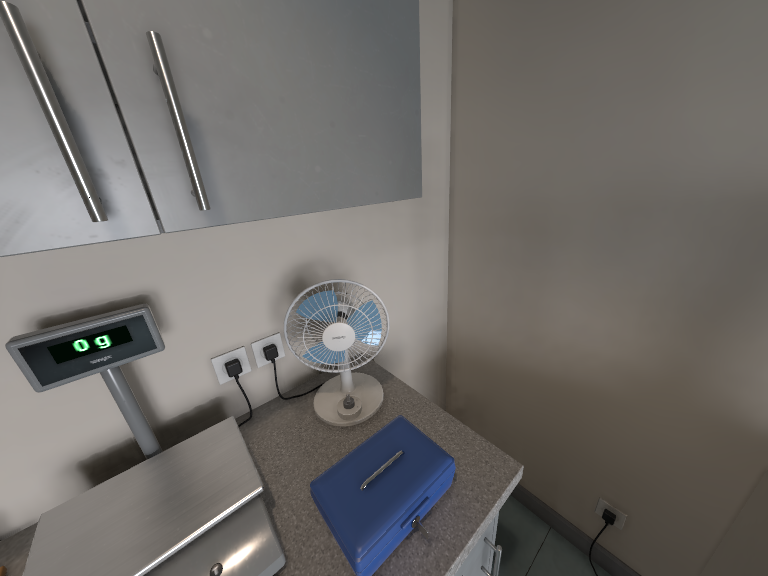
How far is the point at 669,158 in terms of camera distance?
67.9cm

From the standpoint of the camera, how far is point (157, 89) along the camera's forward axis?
31.1 centimetres

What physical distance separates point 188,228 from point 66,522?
575 millimetres

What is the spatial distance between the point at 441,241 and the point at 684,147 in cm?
74.1

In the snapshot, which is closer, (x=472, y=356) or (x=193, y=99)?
(x=193, y=99)

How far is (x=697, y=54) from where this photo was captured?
0.605 m

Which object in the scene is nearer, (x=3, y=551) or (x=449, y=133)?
(x=3, y=551)

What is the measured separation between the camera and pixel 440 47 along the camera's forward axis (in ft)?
3.171

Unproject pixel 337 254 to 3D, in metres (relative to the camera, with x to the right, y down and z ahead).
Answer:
(-0.150, -0.108, 0.898)

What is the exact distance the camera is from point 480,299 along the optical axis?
1.218m

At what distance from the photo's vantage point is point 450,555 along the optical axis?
1.586ft

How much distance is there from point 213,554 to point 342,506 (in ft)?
0.689

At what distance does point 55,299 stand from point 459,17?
136.1 centimetres

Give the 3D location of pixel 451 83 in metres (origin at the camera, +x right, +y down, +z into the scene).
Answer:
(0.252, -0.765, 1.039)

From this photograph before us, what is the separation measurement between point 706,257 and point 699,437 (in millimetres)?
520

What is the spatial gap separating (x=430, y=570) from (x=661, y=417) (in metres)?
0.853

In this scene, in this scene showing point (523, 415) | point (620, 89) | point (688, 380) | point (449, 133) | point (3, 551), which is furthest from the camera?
point (523, 415)

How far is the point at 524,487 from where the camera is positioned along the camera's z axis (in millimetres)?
1335

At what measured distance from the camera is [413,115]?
0.549 metres

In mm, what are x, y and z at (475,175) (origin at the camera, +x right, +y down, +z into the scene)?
(353, -434, 1071)

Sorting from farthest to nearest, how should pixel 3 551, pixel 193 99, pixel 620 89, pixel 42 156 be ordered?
pixel 620 89 > pixel 3 551 > pixel 193 99 > pixel 42 156

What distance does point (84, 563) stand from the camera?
422mm

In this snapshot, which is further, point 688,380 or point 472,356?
point 472,356
